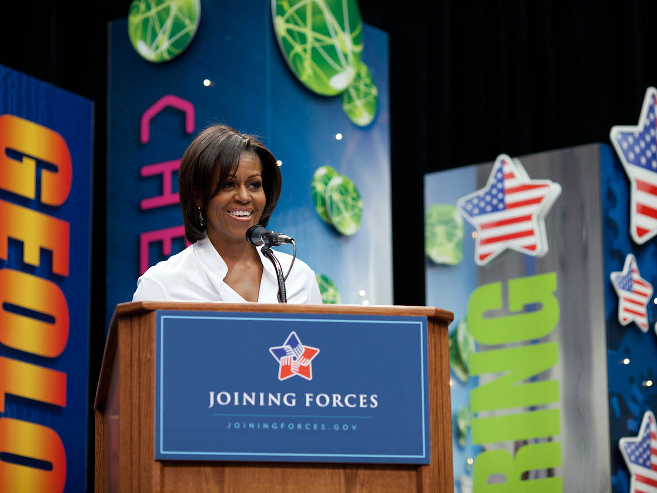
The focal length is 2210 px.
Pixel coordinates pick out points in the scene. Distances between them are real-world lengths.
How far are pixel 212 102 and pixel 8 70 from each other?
1171 mm

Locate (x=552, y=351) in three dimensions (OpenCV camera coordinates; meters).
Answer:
(1.05, 0.49, 10.32)

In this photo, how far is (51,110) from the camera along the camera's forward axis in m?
8.77

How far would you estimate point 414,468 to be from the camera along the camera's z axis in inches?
148

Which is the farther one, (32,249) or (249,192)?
(32,249)

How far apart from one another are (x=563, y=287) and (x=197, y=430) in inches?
267

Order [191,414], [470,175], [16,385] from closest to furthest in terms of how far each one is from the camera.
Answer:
1. [191,414]
2. [16,385]
3. [470,175]

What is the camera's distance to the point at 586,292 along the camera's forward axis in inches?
399

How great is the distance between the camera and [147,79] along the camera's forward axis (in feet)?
31.9

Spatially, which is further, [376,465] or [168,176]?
[168,176]

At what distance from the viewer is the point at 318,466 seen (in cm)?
370

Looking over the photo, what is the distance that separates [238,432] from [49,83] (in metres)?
6.13

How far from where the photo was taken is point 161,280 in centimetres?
471

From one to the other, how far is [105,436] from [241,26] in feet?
16.8

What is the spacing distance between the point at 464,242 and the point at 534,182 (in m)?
0.68

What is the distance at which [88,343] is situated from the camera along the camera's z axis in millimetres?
8656

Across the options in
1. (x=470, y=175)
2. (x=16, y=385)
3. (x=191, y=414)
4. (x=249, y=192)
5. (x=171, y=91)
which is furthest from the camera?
(x=470, y=175)

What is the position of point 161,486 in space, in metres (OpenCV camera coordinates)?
(-0.27, 0.39, 3.59)

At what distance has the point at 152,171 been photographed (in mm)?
9514

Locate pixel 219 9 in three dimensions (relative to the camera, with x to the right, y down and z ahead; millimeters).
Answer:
(-466, -1008, 9418)

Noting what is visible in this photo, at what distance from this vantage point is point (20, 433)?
8071 millimetres

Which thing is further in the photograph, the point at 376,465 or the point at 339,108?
the point at 339,108

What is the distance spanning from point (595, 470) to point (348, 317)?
242 inches
